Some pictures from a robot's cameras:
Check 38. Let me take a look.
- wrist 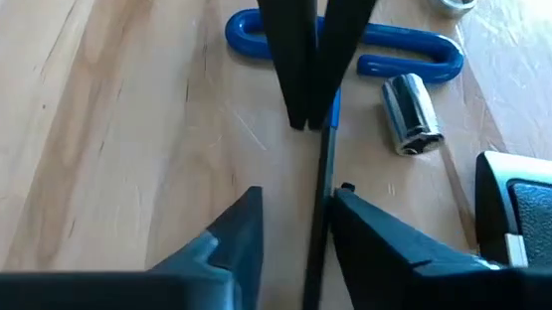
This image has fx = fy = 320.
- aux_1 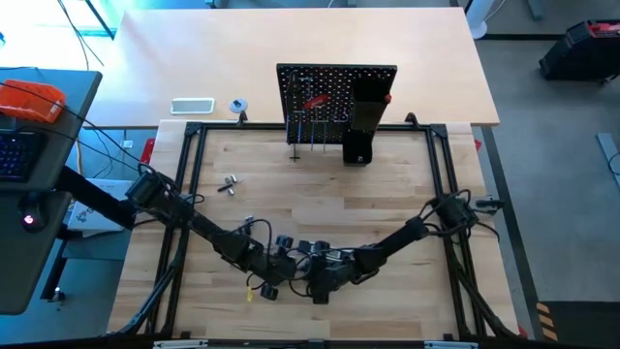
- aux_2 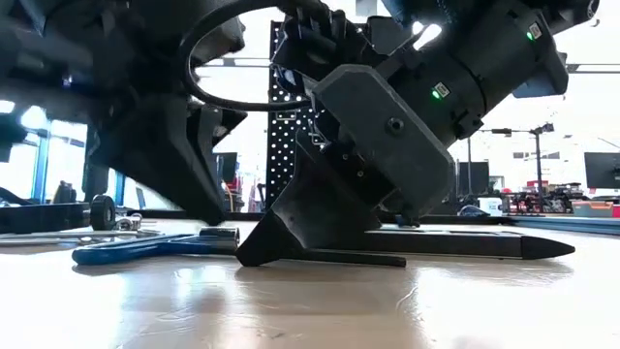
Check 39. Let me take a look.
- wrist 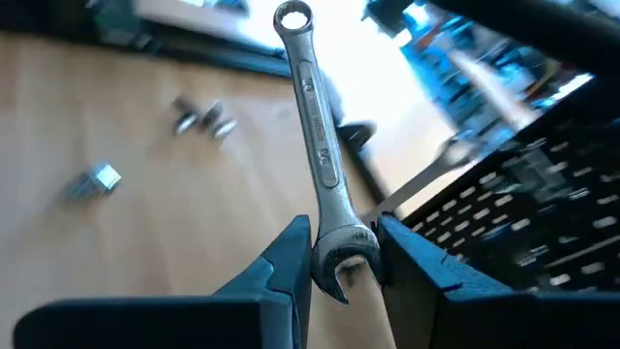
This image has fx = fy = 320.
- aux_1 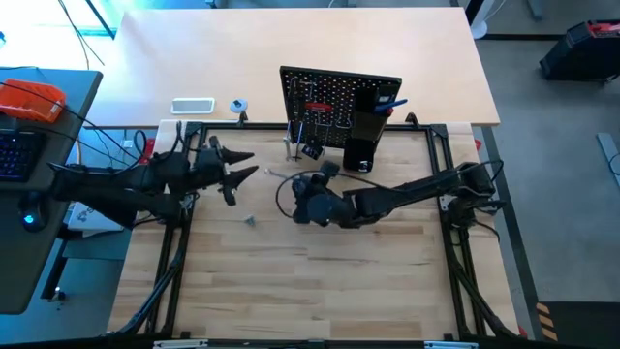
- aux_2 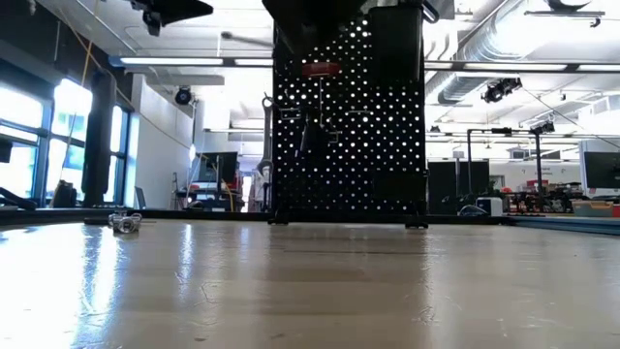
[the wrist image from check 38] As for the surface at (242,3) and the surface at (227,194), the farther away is the surface at (242,3).
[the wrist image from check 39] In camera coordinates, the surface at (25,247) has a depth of 23.5 cm.
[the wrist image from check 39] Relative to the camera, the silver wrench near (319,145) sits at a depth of 10.3 cm.
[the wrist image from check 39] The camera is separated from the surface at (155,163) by 33.5 cm.
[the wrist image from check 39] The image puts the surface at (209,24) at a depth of 52.6 cm.
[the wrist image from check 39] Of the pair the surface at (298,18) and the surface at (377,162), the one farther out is the surface at (377,162).
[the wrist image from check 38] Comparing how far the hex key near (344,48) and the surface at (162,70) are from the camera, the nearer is the hex key near (344,48).
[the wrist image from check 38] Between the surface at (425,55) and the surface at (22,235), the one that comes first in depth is the surface at (22,235).
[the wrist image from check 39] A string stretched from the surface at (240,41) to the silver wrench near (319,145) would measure 50.9 cm.
